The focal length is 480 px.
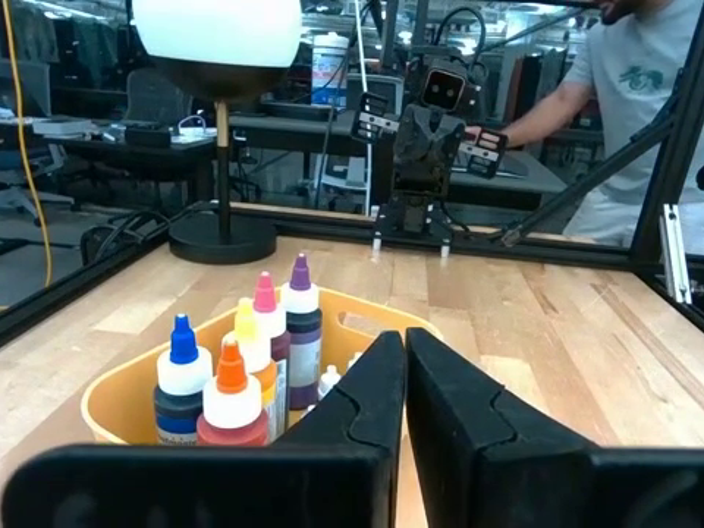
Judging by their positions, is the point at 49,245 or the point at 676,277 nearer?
the point at 676,277

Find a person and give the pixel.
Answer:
(625, 91)

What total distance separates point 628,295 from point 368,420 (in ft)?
2.287

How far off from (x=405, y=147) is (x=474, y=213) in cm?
44.8

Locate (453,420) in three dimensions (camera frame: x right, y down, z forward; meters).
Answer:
(0.015, 0.022, 0.067)

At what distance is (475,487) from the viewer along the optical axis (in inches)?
2.34

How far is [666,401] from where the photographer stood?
0.414 metres

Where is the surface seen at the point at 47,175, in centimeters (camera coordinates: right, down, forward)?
(-217.2, -63.2, 341.8)

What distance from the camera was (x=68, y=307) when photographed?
49.9 centimetres

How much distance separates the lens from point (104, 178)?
345.5 centimetres

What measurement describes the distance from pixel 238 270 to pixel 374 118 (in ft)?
0.854

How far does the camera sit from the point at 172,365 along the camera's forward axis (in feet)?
0.762

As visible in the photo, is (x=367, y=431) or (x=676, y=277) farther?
(x=676, y=277)

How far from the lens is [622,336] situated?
52.7 cm

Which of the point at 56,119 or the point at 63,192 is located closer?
the point at 56,119

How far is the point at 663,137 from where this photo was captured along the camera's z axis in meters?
0.651

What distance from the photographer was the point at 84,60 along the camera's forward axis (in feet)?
11.048

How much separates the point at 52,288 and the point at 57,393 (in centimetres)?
18.3
